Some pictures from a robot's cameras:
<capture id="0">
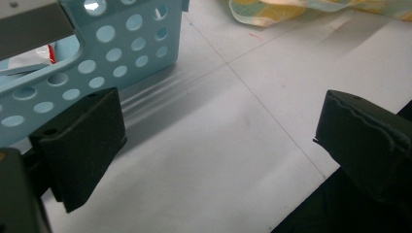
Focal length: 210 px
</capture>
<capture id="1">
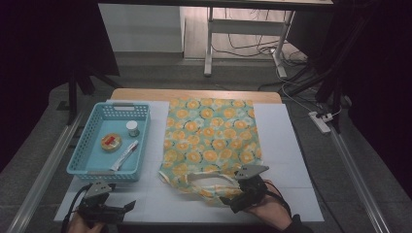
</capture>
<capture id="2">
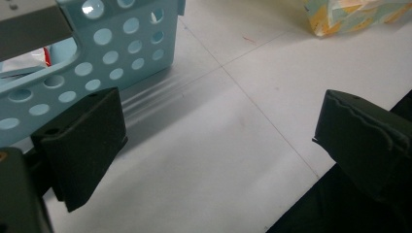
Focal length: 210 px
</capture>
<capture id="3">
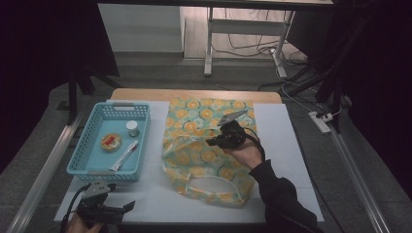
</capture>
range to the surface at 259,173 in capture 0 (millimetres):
135
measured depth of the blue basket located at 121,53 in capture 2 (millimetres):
118
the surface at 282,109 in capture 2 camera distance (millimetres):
163
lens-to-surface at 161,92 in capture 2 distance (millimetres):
155
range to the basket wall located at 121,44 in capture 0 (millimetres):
111
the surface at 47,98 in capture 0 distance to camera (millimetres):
109
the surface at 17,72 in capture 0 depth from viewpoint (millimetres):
127
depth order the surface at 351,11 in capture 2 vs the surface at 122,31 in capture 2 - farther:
surface at 351,11 in capture 2
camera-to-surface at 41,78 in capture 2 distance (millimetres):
97
